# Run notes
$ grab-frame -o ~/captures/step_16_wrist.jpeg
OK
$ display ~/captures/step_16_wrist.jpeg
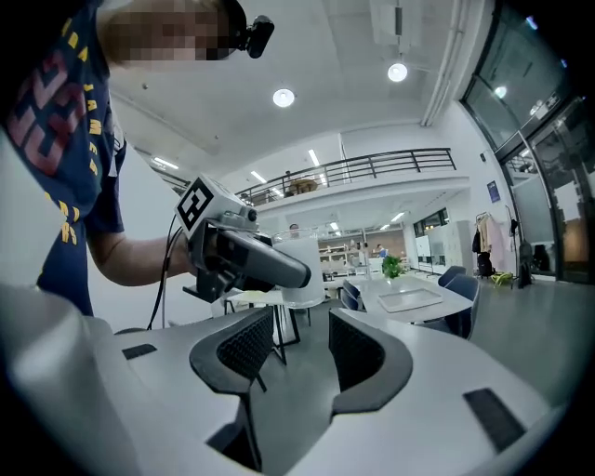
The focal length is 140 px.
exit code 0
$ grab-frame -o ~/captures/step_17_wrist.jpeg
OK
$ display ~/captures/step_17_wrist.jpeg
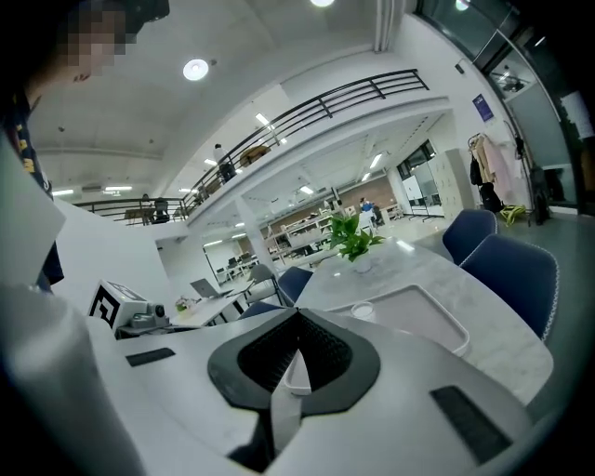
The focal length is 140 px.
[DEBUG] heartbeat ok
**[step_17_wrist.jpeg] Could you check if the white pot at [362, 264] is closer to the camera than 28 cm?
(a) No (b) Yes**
(a) No

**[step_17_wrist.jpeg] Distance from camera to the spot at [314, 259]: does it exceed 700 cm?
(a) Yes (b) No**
(b) No

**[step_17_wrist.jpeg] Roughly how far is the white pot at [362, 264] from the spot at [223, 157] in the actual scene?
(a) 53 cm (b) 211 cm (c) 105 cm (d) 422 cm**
(d) 422 cm

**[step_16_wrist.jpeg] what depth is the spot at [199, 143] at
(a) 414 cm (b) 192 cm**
(a) 414 cm

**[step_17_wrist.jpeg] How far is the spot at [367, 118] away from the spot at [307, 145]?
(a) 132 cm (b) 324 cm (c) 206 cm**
(a) 132 cm

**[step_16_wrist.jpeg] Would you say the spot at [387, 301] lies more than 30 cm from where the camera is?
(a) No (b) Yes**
(b) Yes

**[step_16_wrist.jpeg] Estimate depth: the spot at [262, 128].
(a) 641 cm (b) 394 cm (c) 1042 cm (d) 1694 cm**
(b) 394 cm

